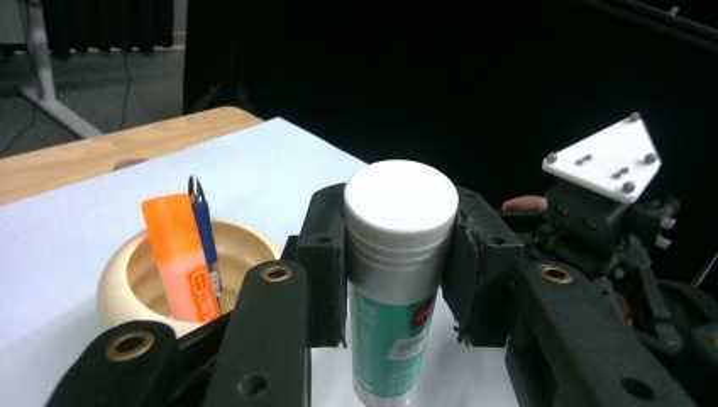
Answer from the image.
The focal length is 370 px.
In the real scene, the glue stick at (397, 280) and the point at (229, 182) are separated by 38.5cm, point to point.
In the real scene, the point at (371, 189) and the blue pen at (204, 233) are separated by 16.1cm, point to point.
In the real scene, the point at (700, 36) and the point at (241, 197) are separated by 101.2cm, point to point.
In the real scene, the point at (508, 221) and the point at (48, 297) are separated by 33.5cm, point to point.
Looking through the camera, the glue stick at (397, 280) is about 9.0cm away.
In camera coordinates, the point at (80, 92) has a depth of 162.7cm.
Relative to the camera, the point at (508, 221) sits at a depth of 26.6cm.
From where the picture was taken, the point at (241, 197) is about 42.1cm away.
